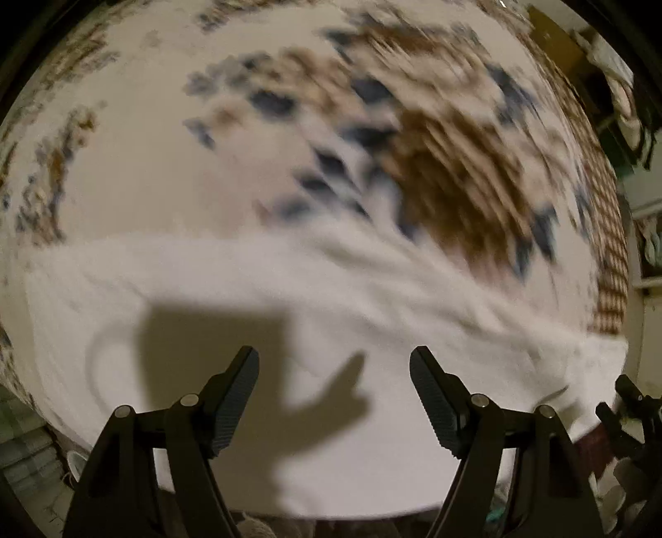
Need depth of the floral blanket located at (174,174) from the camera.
roughly 5.6 in
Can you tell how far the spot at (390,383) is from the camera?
roughly 6.2 in
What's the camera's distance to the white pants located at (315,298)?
roughly 6.0 in
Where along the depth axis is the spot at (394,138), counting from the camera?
roughly 6.6 in
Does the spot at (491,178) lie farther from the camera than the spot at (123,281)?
yes
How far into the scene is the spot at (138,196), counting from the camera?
roughly 5.4 in
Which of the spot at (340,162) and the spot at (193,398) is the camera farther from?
the spot at (340,162)
